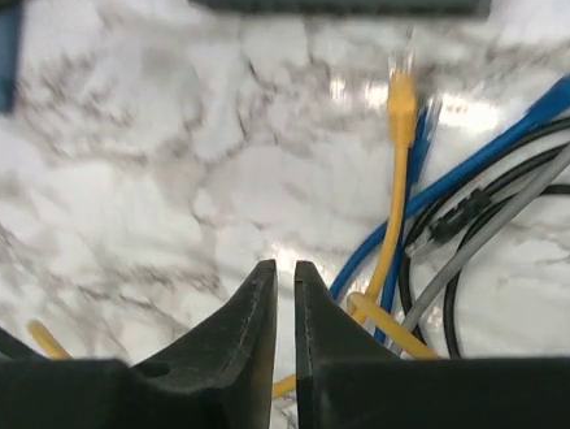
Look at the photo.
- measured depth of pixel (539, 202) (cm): 22.1
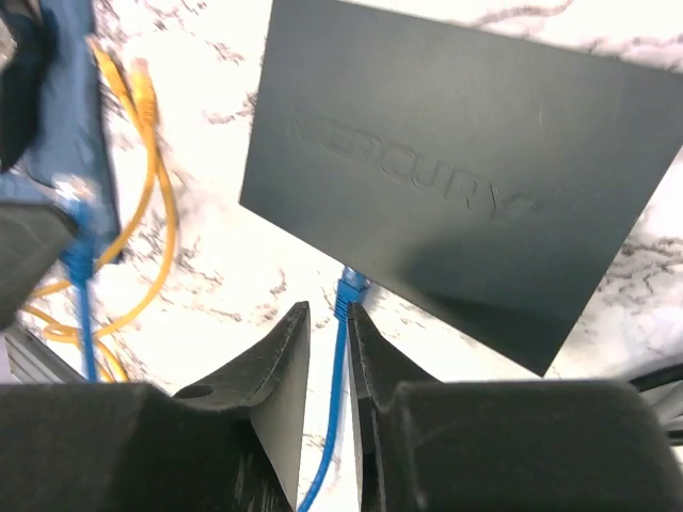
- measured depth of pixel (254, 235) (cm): 24.9
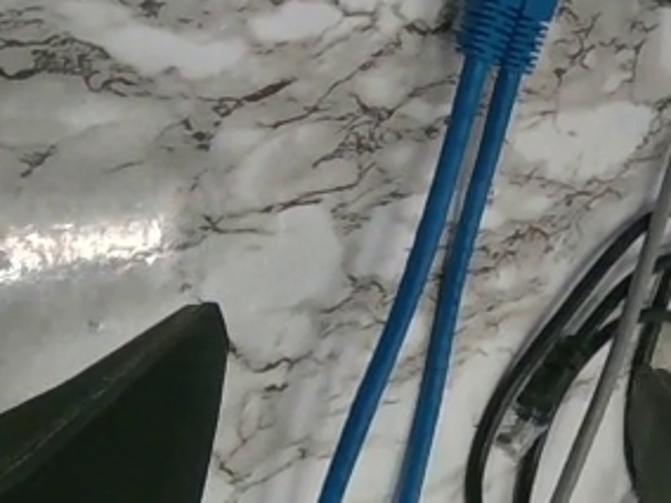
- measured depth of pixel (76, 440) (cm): 9.9
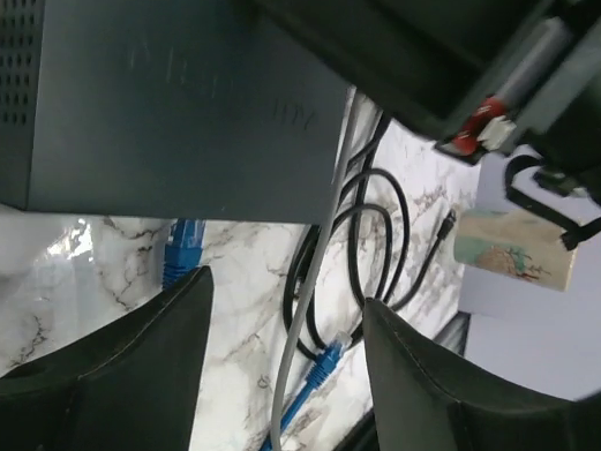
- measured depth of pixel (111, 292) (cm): 17.4
